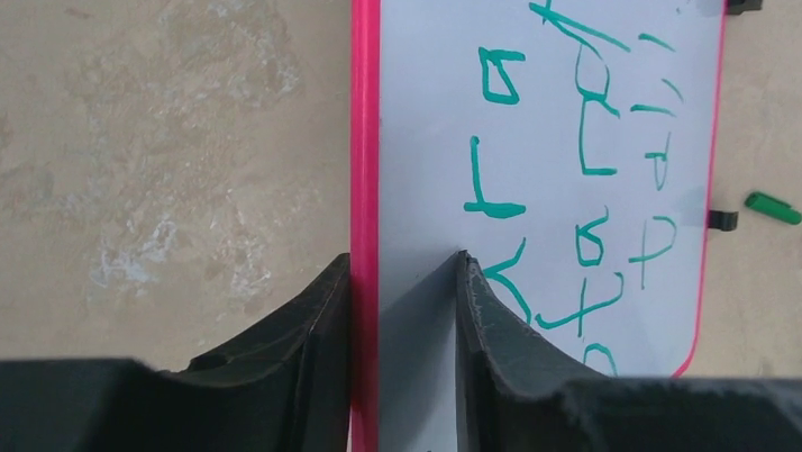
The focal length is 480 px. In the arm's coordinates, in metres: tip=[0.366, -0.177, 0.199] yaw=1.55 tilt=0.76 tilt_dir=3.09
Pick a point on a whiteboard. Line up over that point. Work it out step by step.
Whiteboard: at (552, 21)
Going straight down, the gripper lands at: (406, 265)
Gap right in the picture ≈ 0.051 m
Gap up in the picture ≈ 0.082 m
Picture right, in the arm's axes = (cos(yaw), sin(yaw)) = (cos(1.55), sin(1.55)) = (0.021, 1.000)
Picture up, in the arm's axes = (-sin(yaw), cos(yaw)) = (-1.000, 0.021)
Move = gap right · picture right + gap up · picture up = 0.051 · (0.021, 1.000) + 0.082 · (-1.000, 0.021) = (-0.081, 0.053) m
New position = tip + move = (0.366, -0.177) + (-0.081, 0.053) = (0.285, -0.124) m
Distance to move = √((-0.081)² + 0.053²) = 0.097 m
Already lined up (within 0.02 m)? 0.097 ≥ 0.02, so no
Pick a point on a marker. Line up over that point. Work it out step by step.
Marker: at (763, 204)
Going straight down, the gripper lands at: (406, 265)
Gap right in the picture ≈ 0.258 m
Gap up in the picture ≈ -0.002 m
Picture right, in the arm's axes = (cos(yaw), sin(yaw)) = (cos(1.55), sin(1.55)) = (0.021, 1.000)
Picture up, in the arm's axes = (-sin(yaw), cos(yaw)) = (-1.000, 0.021)
Move = gap right · picture right + gap up · picture up = 0.258 · (0.021, 1.000) + (-0.002) · (-1.000, 0.021) = (0.007, 0.258) m
New position = tip + move = (0.366, -0.177) + (0.007, 0.258) = (0.373, 0.081) m
Distance to move = √(0.007² + 0.258²) = 0.258 m
Already lined up (within 0.02 m)? 0.258 ≥ 0.02, so no
